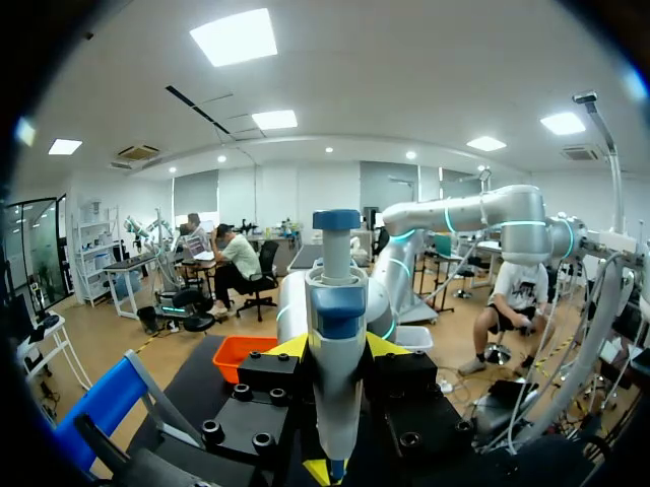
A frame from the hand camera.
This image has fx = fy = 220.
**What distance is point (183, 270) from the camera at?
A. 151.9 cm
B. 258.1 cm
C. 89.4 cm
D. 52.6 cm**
B

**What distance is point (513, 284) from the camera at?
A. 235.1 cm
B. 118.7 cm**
B

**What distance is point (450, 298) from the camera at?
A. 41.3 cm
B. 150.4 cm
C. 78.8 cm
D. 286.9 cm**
D

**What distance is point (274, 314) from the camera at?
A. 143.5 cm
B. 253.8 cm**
B

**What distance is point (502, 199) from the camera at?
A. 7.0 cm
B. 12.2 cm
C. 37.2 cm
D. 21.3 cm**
C

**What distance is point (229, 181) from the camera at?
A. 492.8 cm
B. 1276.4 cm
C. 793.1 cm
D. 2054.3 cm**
A

